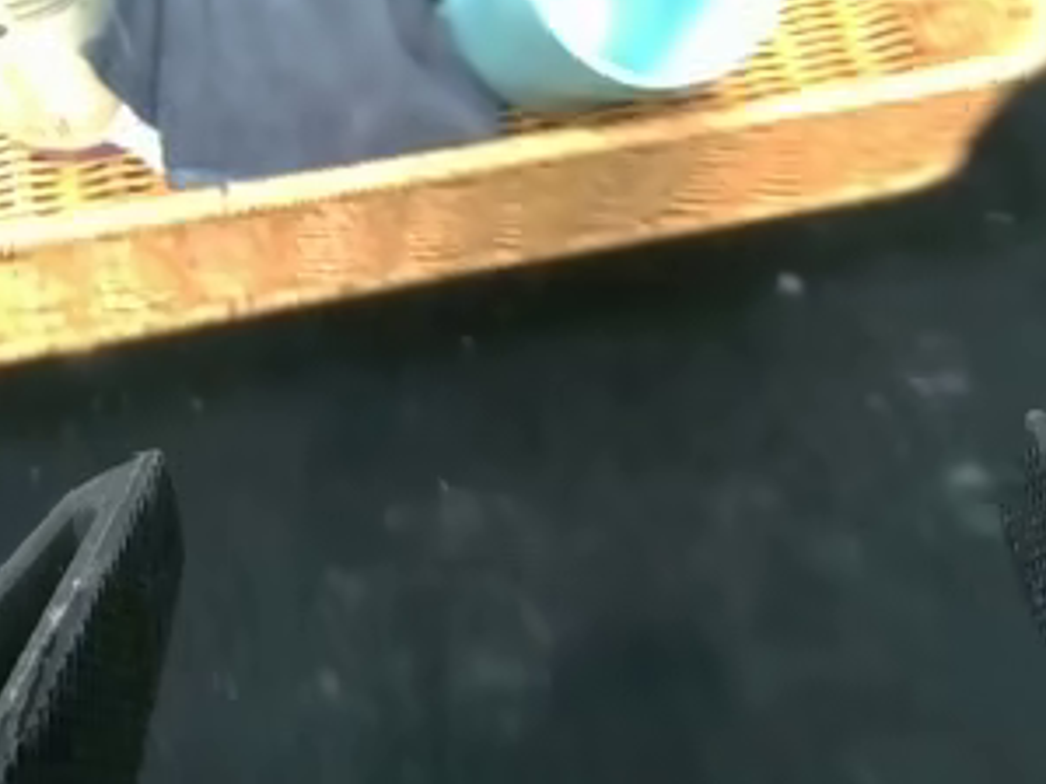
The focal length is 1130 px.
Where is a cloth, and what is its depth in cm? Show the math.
Location: (285, 61)
Edges: (120, 36), (446, 36)
Span in pixels = 446 − 120 = 326 px
Physical span ≈ 9.7 cm
Distance from the camera = focal length × physical span / span in pixels = 1130 × 9.7 / 326 = 33.6 cm
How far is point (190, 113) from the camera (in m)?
0.338
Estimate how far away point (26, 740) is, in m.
0.083
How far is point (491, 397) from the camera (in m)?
0.373
